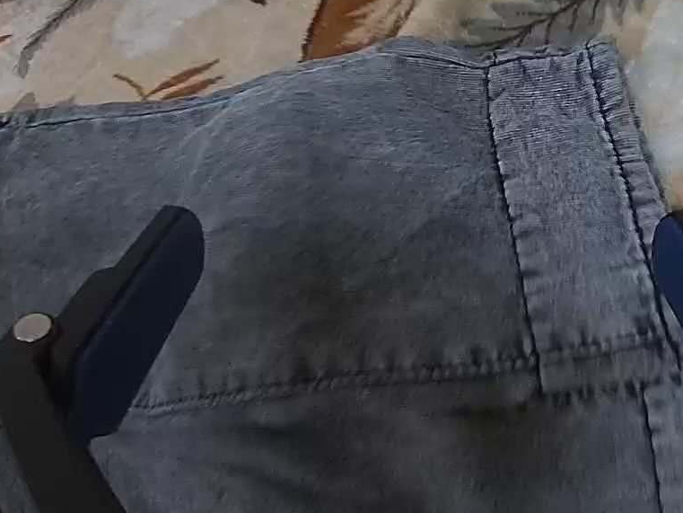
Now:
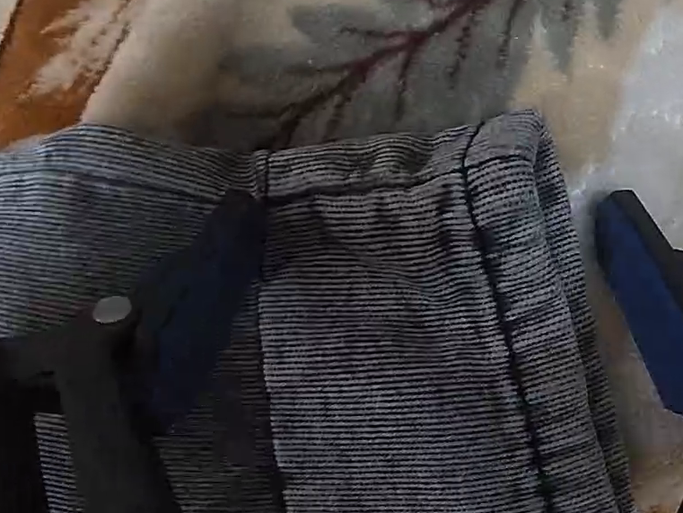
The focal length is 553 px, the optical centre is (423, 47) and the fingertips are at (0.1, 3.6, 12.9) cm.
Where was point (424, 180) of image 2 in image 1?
[571, 52]
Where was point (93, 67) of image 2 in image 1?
[381, 33]
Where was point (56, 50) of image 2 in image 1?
[356, 25]
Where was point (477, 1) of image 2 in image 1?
out of view
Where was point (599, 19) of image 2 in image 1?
[636, 4]
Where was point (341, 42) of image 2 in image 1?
[517, 18]
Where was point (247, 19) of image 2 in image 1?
[471, 7]
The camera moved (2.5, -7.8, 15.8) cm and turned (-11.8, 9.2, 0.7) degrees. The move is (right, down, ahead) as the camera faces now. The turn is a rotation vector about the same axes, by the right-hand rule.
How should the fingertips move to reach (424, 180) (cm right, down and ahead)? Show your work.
In image 1: (571, 52)
Lens distortion: small
With the camera's turn undone = (571, 52) rotated by (11.8, -9.2, -0.7) degrees = (480, -63)
Parallax in y = -63 - 180 = -243 px
Pixels from centre = -63 - 47 = -110 px
Depth = (focal length · move down - pixels from centre · move ahead) / parallax = (553 · (-7.8) - (-110) · 15.8) / (-243) = (-4313.4 - (-1738)) / (-243) = -2575.4 / (-243) = 10.6 cm
Right of the camera = (x - centre x) · depth / focal length = (424 - 423) · 10.6 / 553 = 0.0 cm
Down from the camera = (y - centre y) · depth / focal length = (180 - 47) · 10.6 / 553 = 2.5 cm
From the fingertips = (right, down, depth) - fingertips = (0.0, 2.5, 10.6) - (0.1, 3.6, 12.9) = (-0.1, -1.1, -2.3) cm
Between the fingers? maybe
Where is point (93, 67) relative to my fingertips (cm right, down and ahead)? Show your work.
In image 1: (381, 33)
Lens distortion: too large to triangulate
Depth ≈ 14.2 cm
Right of the camera ≈ -9.7 cm
Down from the camera ≈ 0.6 cm
From the fingertips = (right, down, depth) - fingertips = (-9.7, 0.6, 14.2) - (0.1, 3.6, 12.9) = (-9.8, -3.0, 1.3) cm
Between the fingers? no
